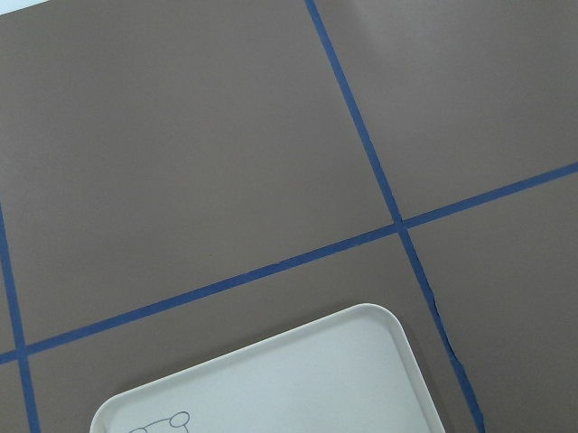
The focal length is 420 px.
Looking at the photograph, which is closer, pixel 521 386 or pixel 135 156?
pixel 521 386

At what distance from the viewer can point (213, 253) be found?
0.435 m

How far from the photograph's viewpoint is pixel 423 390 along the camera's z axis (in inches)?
15.39

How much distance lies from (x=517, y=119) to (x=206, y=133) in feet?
1.123

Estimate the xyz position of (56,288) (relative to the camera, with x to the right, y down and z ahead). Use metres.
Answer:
(-0.239, 0.071, 0.430)

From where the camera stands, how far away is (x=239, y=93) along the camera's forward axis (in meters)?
0.477

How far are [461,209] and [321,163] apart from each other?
154mm

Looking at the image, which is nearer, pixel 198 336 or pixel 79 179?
pixel 198 336

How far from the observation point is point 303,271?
0.427 metres

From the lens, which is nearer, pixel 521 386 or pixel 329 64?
pixel 521 386

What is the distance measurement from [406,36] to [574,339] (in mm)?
368

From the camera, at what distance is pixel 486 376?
39.9cm

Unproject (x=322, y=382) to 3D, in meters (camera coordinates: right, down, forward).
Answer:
(0.032, 0.156, 0.400)

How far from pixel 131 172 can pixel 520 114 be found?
1.416 ft

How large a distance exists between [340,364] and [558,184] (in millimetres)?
296

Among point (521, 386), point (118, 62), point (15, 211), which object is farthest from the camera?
point (118, 62)

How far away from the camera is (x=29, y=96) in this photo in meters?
0.483

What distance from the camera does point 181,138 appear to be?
46.6cm

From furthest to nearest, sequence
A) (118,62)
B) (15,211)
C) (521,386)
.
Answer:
(118,62), (15,211), (521,386)

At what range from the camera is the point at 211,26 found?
1.635 ft

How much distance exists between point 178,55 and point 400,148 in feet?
0.910

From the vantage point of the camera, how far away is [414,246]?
430 mm

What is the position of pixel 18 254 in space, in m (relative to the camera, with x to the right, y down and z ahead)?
(-0.284, 0.038, 0.439)
